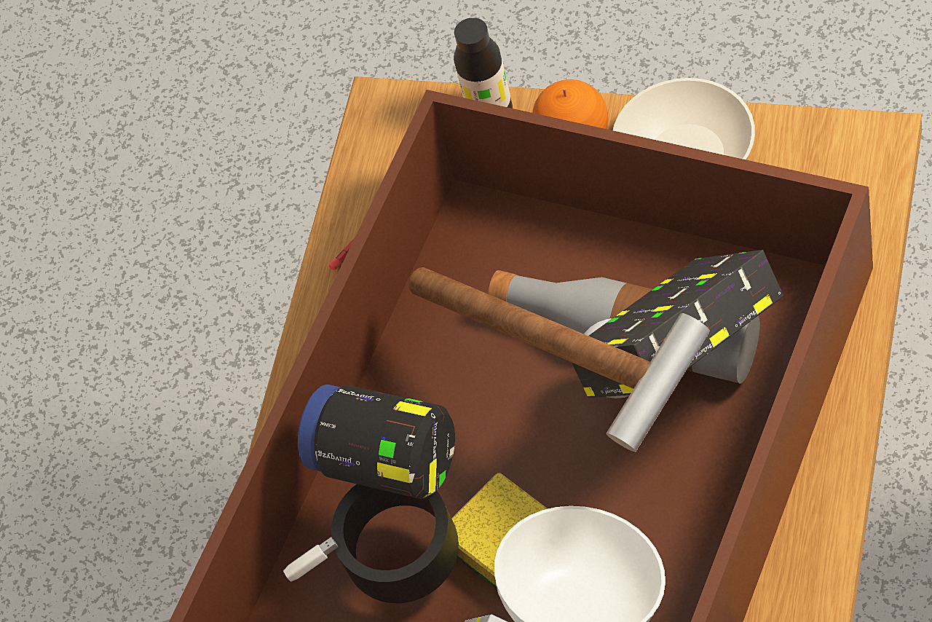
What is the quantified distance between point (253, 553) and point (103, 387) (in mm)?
1050

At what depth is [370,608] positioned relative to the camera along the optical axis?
2.191m

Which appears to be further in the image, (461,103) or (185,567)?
(185,567)

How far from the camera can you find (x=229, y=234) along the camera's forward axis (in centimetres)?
328.7

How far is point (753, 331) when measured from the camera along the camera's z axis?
88.06 inches

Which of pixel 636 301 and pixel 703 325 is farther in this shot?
pixel 636 301

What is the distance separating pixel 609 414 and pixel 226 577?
0.357 m

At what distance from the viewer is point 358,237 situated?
2254 mm

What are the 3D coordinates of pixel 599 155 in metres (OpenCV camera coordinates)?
(0.115, -0.134, 2.294)

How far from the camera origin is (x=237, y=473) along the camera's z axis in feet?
10.154

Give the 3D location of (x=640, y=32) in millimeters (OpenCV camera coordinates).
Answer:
(220, -351, 3360)

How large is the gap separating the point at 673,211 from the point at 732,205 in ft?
0.209

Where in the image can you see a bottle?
(480, 64)

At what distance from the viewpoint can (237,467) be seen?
309.9cm

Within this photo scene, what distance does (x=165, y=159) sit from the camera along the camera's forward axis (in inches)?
132.59

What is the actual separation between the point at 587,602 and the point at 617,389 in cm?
17.1

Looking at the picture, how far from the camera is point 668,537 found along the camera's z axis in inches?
85.94
